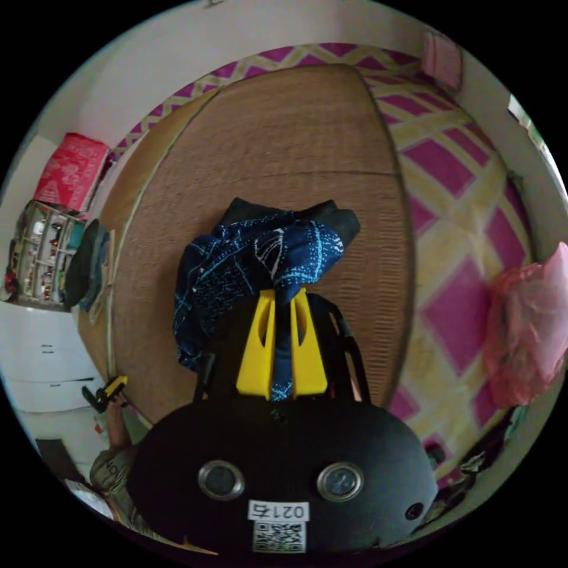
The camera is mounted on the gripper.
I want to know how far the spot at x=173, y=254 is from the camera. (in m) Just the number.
0.450
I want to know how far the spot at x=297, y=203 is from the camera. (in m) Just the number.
0.366
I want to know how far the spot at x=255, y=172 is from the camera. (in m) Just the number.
0.418
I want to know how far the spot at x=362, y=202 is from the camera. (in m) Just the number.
0.324
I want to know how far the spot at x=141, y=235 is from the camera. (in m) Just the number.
0.532
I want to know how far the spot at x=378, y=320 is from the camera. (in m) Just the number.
0.286
